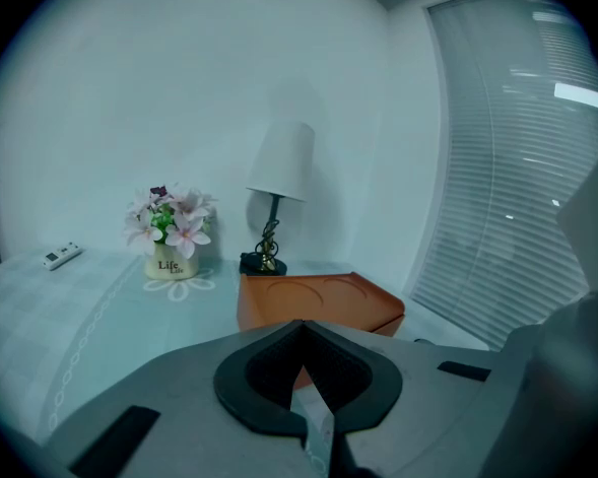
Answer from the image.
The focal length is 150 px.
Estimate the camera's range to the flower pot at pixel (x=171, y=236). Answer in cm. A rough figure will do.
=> 19 cm
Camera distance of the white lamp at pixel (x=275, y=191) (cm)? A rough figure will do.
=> 29 cm
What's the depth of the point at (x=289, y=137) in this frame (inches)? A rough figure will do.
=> 11 in
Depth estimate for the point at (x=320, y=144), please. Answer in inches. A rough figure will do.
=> 18 in
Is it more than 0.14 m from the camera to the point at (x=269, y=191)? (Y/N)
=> Y
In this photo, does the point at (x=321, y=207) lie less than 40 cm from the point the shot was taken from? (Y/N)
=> N
